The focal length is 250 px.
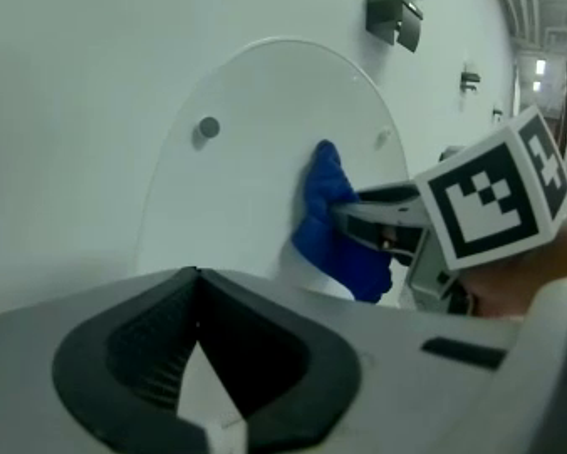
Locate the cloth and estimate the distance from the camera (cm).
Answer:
(331, 233), 28.3 cm

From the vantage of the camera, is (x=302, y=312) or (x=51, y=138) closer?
(x=302, y=312)

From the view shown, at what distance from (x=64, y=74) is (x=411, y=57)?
107.8 cm

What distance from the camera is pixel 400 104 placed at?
0.850 meters

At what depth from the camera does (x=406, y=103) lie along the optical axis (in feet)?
2.892

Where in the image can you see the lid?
(239, 146)

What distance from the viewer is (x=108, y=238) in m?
0.404

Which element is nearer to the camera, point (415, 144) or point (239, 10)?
point (239, 10)

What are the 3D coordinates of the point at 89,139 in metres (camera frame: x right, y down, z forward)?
(-0.301, -0.124, 0.303)

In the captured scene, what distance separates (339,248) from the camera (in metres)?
0.277

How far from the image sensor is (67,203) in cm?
32.7

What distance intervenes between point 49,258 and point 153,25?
468 millimetres

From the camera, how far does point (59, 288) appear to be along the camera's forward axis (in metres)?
0.386

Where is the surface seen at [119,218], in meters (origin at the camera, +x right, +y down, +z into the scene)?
(-0.290, 0.000, 0.401)

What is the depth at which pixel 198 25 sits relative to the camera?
0.325 meters

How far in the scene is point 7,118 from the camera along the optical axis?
0.199m

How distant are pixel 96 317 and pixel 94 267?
1.527 feet

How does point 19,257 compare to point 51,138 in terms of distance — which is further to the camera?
point 19,257

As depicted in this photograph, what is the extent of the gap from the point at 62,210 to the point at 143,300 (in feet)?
1.325
